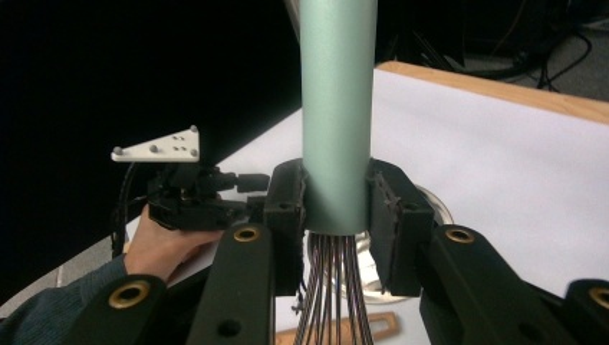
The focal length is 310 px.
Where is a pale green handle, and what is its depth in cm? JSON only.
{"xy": [336, 20], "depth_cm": 8.7}
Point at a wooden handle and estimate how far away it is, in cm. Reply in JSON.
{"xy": [388, 327], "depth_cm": 24.6}
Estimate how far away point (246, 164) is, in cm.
49.5
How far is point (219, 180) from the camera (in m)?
0.372
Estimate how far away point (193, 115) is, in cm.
117.8
